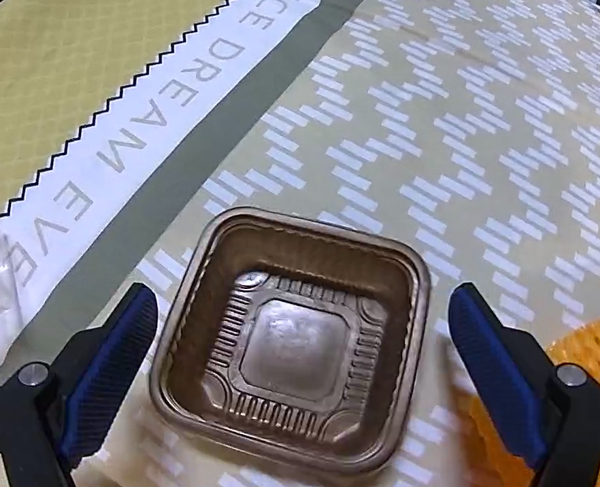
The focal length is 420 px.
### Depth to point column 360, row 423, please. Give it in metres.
about 0.125 meters

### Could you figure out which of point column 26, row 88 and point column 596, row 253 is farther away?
point column 26, row 88

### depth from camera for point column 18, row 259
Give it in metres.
about 0.148 meters

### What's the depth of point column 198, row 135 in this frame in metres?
about 0.175 meters

